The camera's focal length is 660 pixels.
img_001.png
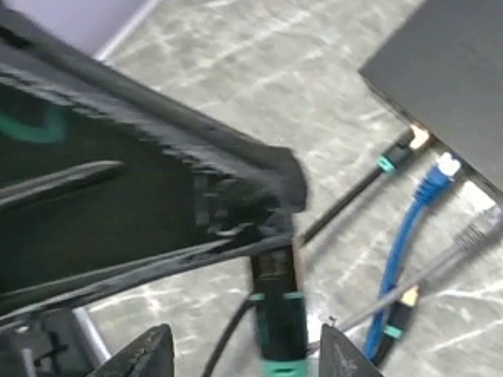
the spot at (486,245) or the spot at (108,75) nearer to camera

spot at (108,75)

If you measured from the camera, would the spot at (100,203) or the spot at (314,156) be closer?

spot at (100,203)

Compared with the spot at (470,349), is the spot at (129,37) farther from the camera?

yes

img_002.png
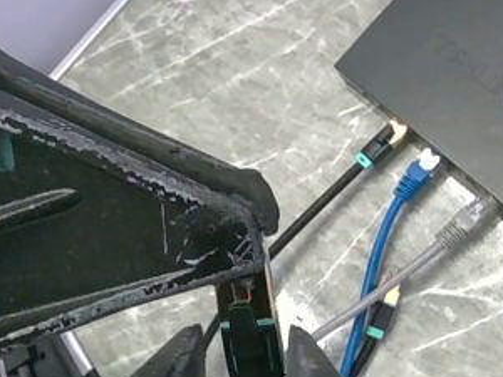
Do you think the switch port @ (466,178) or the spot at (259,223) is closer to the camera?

spot at (259,223)

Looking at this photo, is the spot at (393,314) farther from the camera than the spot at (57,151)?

yes

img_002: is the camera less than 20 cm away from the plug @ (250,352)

yes

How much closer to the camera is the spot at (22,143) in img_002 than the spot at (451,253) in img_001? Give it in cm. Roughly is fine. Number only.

26

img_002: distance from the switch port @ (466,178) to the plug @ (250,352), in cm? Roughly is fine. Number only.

27

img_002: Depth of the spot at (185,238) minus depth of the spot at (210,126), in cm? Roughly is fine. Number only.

-36

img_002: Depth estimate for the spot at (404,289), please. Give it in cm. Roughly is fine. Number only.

39

